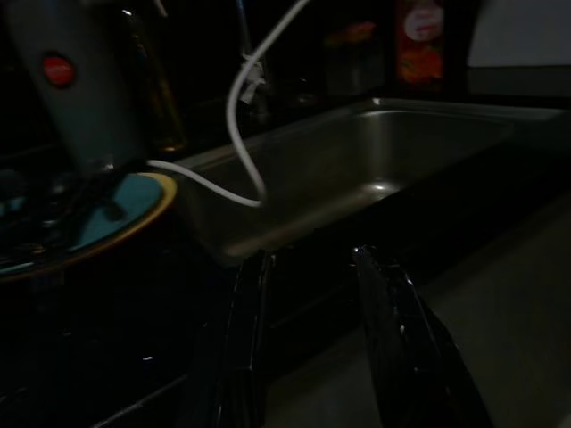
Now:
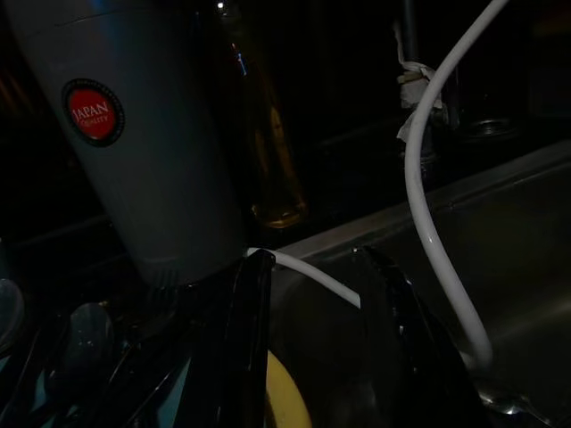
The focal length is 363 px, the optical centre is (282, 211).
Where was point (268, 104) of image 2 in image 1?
[160, 75]
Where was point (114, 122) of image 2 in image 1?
[71, 76]
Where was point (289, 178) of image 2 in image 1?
[175, 121]
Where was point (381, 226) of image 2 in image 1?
[233, 151]
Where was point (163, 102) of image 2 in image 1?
[99, 67]
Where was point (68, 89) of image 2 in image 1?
[42, 56]
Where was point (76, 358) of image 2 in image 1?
[66, 185]
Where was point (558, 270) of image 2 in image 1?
[343, 182]
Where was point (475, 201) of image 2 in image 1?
[289, 138]
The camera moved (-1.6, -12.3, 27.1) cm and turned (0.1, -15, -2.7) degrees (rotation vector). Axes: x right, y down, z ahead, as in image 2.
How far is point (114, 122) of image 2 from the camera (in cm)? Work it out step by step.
Match in image 1: (71, 76)
Lens distortion: small
With the camera's turn undone = (71, 76) rotated by (-0.1, 15, 2.7) degrees = (189, 84)
Disparity in x = 189 - 114 = 75 px
Pixels from centre = 189 - 282 = -93 px
Depth = (focal length * move right - pixels from centre * move ahead) / disparity = (363 * (-1.6) - (-93) * 27.1) / 75 = (-580.8 - (-2520.3)) / 75 = 1939.5 / 75 = 25.9 cm
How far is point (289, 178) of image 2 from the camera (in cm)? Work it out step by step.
Match in image 1: (175, 121)
Lens distortion: small
With the camera's turn undone = (175, 121) rotated by (-0.1, 15, 2.7) degrees = (277, 123)
Disparity in y = 123 - 178 = -55 px
Pixels from centre = 123 - 211 = -88 px
Depth = (focal length * move down - pixels from centre * move ahead) / disparity = (363 * (-12.3) - (-88) * 27.1) / (-55) = (-4464.9 - (-2384.8)) / (-55) = -2080.1 / (-55) = 37.8 cm
